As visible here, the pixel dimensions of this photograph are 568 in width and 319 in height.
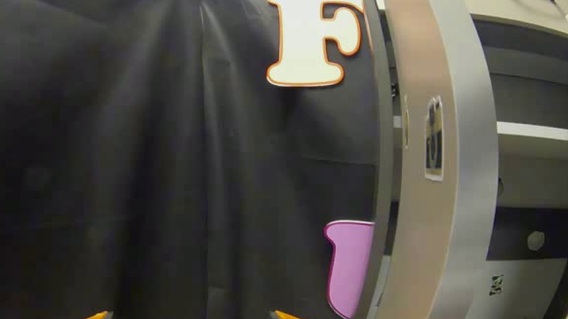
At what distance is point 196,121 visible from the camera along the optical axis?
0.813 metres

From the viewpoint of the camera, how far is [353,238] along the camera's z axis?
2.404ft

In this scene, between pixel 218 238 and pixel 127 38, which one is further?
pixel 218 238

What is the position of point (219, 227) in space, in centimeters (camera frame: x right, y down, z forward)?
(-17.3, 21.3, 82.1)

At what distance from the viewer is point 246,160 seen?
0.871 meters

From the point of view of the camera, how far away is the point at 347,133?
0.765 metres

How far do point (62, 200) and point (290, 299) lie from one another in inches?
26.82

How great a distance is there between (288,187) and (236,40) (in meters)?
0.527

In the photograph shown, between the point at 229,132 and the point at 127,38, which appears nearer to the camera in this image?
the point at 127,38

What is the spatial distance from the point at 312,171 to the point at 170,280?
1.518ft

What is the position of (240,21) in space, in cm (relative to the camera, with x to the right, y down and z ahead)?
(-10.8, -49.5, 89.8)

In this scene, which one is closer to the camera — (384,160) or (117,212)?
(384,160)

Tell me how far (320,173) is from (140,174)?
0.443 meters

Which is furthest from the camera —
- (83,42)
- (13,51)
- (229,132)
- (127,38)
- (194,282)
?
(229,132)

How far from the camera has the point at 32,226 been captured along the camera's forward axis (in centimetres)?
31.3

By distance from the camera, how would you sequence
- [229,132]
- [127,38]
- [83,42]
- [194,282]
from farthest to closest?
[229,132], [194,282], [127,38], [83,42]

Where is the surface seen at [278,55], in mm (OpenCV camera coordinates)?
(0, -325, 823)

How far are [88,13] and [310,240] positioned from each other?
2.603 ft

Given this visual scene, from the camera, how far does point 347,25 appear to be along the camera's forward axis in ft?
2.442

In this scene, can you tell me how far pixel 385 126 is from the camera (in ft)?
1.187

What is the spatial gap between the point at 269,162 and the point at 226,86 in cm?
29.1

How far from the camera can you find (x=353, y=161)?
0.762m

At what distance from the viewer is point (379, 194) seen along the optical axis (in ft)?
1.174
